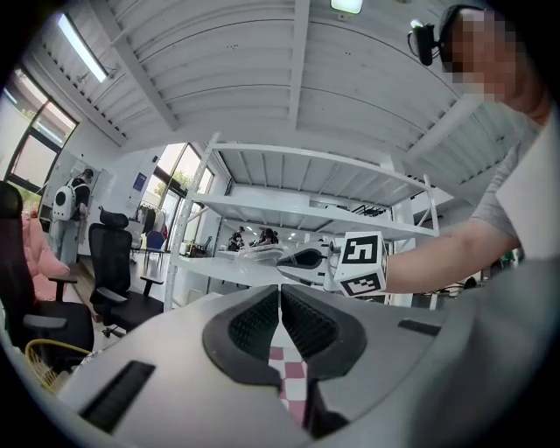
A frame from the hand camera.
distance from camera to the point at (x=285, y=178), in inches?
49.2

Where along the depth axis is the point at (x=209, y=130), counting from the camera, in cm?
161.0

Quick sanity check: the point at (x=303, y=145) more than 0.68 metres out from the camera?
yes

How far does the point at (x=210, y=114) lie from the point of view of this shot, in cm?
150.2

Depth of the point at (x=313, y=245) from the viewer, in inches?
10.3

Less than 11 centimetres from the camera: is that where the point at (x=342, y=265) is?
no

